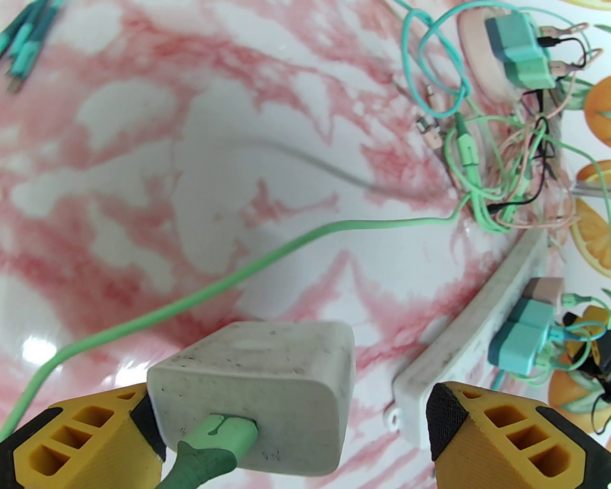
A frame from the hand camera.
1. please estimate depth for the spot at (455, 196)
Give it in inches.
8.6 inches
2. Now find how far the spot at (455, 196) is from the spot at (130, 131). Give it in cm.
21.5 centimetres
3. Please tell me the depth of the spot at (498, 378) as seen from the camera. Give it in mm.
351 millimetres
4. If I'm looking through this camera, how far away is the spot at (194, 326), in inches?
5.0 inches
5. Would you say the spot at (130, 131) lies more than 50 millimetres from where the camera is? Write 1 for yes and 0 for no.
1
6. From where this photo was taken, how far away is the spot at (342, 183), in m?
0.158 metres
